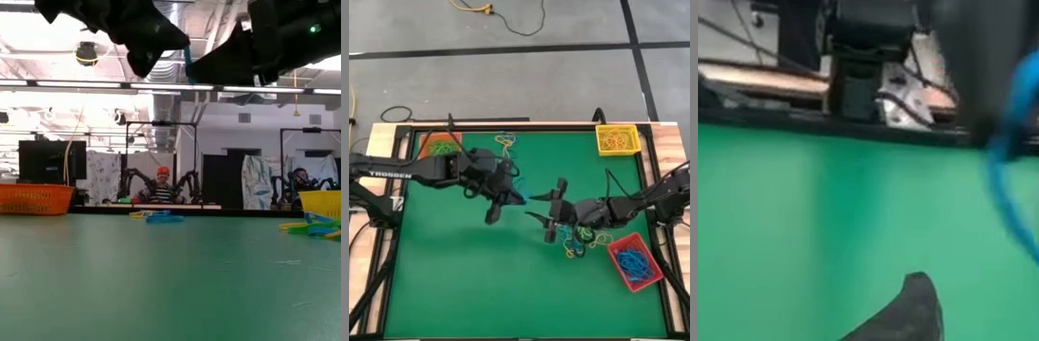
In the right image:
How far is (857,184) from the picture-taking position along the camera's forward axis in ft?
1.59

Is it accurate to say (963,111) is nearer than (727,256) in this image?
Yes

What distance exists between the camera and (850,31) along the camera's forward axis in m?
0.50

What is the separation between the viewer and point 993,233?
0.44m

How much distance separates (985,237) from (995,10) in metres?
0.36

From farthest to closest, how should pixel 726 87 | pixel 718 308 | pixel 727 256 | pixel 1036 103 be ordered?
pixel 726 87
pixel 727 256
pixel 718 308
pixel 1036 103

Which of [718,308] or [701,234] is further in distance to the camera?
[701,234]

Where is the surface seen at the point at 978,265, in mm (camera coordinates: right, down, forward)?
(87, 75, 401)

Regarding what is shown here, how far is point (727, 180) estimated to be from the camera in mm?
466

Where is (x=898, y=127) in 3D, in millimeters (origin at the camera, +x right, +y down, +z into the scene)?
(35, -46, 565)

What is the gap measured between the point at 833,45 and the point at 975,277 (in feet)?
0.87

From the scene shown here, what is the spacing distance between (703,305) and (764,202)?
0.12m

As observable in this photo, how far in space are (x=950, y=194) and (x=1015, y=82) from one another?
40.3cm

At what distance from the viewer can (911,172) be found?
518 mm

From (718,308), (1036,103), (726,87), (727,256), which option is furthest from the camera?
(726,87)

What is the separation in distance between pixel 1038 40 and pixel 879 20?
1.350ft

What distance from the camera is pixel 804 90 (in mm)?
605

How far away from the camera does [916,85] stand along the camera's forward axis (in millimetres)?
653

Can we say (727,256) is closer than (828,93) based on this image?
Yes

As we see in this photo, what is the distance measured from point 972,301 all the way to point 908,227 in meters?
0.09

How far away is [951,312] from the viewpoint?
1.155 ft

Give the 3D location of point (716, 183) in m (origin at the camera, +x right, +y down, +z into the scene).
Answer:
(-0.119, 0.012, 0.462)

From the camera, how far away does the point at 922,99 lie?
62.1 cm
